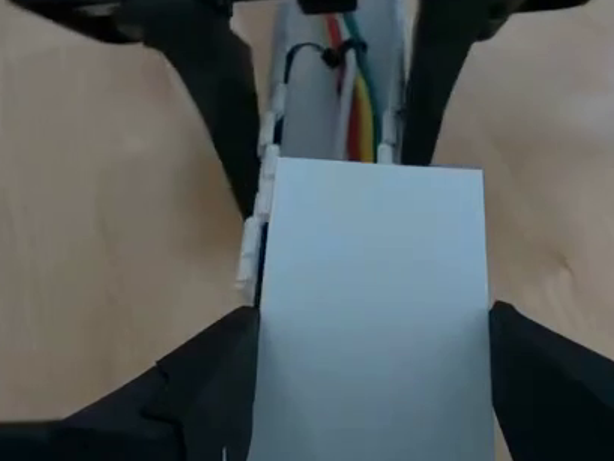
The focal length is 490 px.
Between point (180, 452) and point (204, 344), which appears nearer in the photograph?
point (180, 452)

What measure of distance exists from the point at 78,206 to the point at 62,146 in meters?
0.037

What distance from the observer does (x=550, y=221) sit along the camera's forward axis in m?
0.197

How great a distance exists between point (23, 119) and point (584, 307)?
266 millimetres

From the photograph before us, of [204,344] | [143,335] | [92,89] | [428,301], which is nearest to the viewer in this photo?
[204,344]

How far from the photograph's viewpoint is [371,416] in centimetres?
10.2

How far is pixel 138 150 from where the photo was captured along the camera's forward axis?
0.753 ft

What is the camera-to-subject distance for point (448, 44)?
0.145 meters

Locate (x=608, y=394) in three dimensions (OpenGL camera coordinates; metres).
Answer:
(0.040, -0.022, -0.063)

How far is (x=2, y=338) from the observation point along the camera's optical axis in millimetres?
190

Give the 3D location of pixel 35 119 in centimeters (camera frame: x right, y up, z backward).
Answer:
(-13.3, 5.4, -24.4)

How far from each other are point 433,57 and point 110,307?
5.85 inches

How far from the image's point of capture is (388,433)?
0.101 meters

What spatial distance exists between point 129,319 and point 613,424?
169 millimetres

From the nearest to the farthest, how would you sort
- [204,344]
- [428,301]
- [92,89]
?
[204,344], [428,301], [92,89]

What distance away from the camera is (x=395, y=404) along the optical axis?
0.338ft

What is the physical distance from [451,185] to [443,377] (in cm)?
4.7

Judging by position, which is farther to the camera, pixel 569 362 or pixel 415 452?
pixel 415 452

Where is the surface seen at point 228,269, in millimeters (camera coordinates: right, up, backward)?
(-31, -16, -197)

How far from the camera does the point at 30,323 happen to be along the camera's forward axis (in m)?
0.192

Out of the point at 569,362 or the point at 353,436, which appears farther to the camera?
the point at 353,436

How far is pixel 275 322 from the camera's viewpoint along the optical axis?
0.359 feet

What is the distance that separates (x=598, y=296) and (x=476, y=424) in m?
0.109
